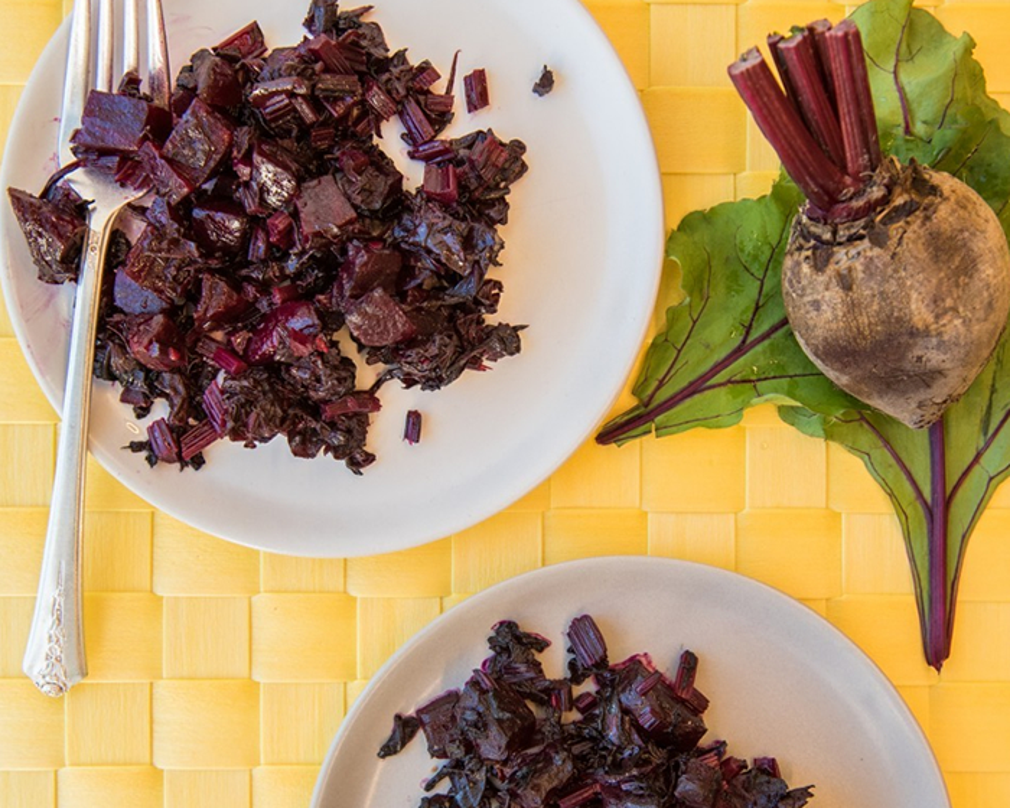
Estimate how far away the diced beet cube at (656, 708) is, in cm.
41.8
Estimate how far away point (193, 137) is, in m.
0.395
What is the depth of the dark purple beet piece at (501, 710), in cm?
41.5
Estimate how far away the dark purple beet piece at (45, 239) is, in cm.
40.5
